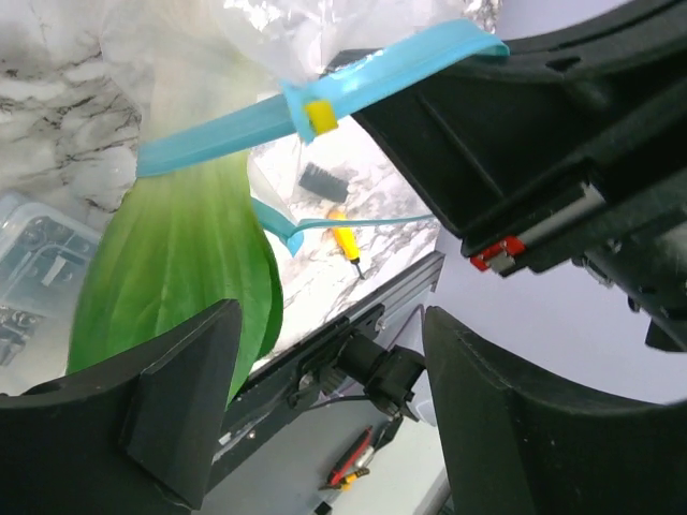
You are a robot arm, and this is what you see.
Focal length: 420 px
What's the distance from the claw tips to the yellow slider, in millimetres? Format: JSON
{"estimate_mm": 72}

